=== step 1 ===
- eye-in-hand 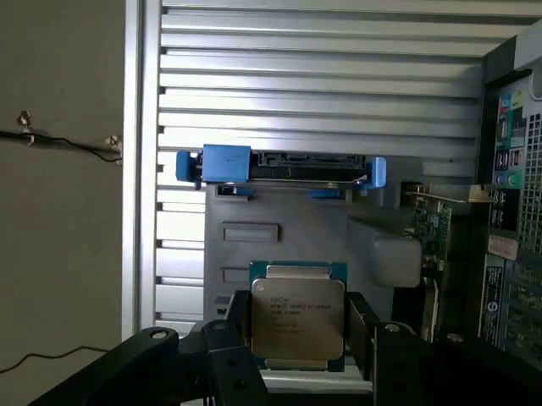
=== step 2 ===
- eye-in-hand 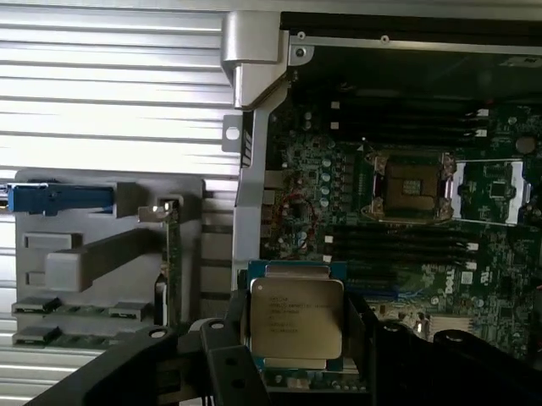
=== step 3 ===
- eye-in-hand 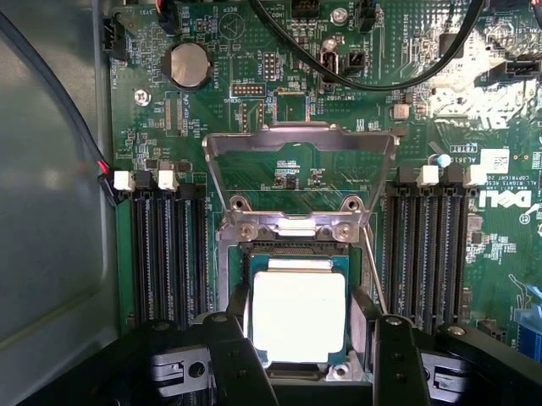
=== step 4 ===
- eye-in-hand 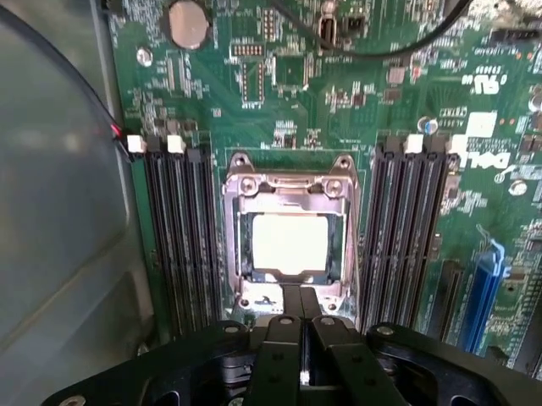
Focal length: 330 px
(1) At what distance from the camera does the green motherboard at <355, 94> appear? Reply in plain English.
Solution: Seen from the camera, the green motherboard at <355, 94> lies at a depth of 16.7 centimeters.
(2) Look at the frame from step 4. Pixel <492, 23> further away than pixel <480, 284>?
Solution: Nope
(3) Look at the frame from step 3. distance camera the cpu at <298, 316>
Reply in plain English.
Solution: The cpu at <298, 316> is at a depth of 14.6 centimeters.
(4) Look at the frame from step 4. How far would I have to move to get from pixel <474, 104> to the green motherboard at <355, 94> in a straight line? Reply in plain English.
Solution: The 3D distance between pixel <474, 104> and the green motherboard at <355, 94> comes to 6.0 centimeters.
